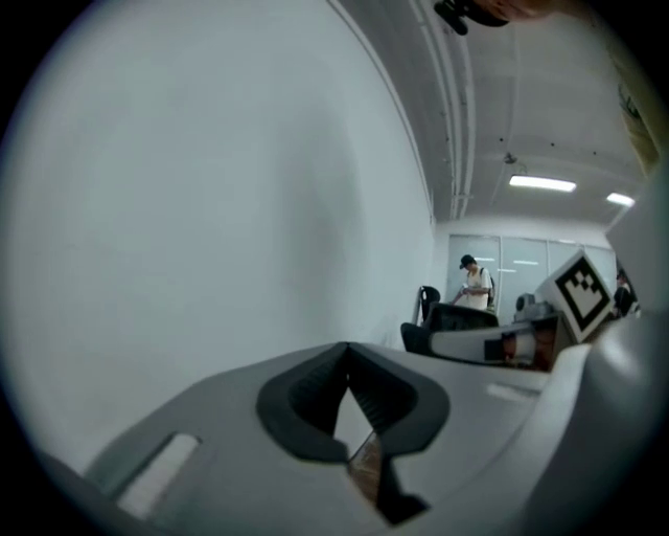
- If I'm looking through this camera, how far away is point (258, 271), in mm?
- 193 mm
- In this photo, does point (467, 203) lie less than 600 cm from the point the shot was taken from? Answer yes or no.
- yes
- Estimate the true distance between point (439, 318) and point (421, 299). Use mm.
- 1027 mm
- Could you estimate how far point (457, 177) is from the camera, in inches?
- 69.6 in
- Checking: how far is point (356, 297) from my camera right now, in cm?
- 44.3 cm
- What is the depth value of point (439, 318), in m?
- 0.603 m
